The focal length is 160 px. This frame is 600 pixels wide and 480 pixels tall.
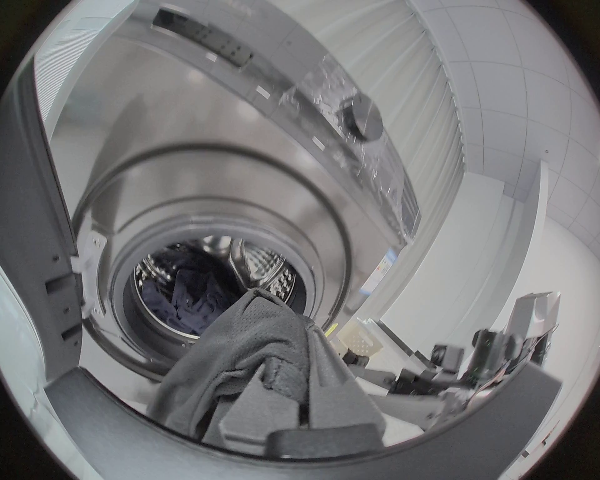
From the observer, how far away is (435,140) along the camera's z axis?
1065mm

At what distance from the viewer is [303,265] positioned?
0.224 metres

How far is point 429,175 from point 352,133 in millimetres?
1656

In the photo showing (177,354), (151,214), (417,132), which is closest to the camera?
(151,214)

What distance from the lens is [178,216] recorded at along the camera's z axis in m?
0.135

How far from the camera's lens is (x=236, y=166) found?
0.463 feet

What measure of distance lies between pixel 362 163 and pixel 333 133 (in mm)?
54

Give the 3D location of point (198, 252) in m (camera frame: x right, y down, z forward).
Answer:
(-0.300, 0.039, 0.436)

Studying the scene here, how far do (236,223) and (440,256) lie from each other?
101.09 inches

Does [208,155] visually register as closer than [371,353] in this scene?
Yes

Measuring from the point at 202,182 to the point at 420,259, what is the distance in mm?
2497

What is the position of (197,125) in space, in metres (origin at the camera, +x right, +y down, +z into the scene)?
(-0.086, -0.097, 0.105)

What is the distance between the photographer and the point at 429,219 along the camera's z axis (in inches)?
61.37

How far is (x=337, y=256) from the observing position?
0.842 ft

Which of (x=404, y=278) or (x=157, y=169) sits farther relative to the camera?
(x=404, y=278)

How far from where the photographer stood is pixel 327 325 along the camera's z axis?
331 mm

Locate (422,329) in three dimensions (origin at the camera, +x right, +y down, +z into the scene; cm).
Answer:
(160.8, 117.7, 162.7)

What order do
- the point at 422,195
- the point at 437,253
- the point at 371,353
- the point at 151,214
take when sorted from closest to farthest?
the point at 151,214, the point at 371,353, the point at 422,195, the point at 437,253

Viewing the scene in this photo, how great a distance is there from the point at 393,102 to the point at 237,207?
1.214 m

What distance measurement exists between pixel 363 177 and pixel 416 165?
133.8 centimetres

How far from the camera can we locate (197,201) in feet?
0.463

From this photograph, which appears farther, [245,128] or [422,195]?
[422,195]

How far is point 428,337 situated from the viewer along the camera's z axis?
1544 millimetres
